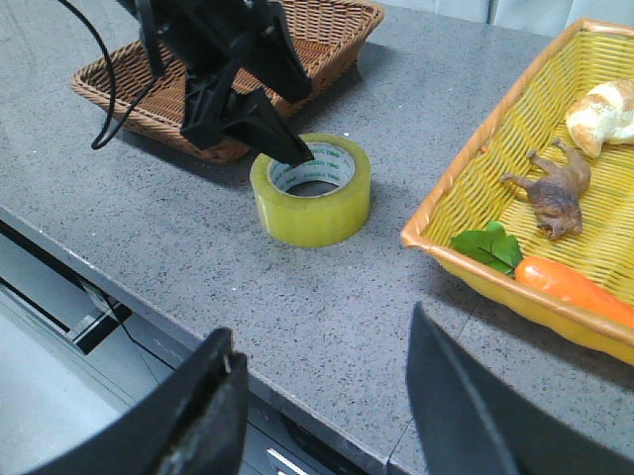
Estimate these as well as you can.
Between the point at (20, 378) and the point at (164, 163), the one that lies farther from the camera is the point at (20, 378).
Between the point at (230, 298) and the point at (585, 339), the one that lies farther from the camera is the point at (230, 298).
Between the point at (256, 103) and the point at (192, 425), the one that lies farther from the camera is the point at (256, 103).
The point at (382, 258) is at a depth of 43cm.
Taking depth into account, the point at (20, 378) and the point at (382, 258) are 127cm apart.
